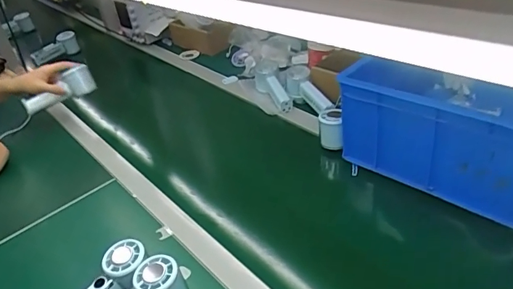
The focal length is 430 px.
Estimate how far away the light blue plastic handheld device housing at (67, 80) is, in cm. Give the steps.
Edges: (23, 106), (91, 75)
Actual size: about 17.0 cm
Size in pixels = sqrt((91 - 23)^2 + (106 - 75)^2) = 75 px
Depth = focal length * actual size / size in pixels = 430 * 17.0 / 75 = 97.5 cm
